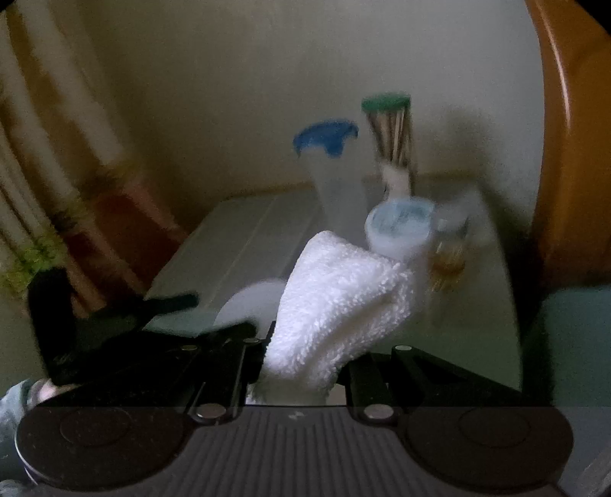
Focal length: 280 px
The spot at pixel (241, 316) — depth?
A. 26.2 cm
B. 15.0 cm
A. 26.2 cm
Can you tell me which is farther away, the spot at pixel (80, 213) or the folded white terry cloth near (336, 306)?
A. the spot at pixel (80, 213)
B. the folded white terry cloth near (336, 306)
A. the spot at pixel (80, 213)
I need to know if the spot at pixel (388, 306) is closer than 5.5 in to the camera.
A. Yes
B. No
A. Yes
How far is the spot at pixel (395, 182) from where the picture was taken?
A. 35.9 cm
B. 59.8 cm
A. 35.9 cm
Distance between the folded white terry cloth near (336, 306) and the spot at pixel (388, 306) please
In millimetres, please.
17 mm
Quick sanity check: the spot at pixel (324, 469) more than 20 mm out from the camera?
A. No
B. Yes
B. Yes
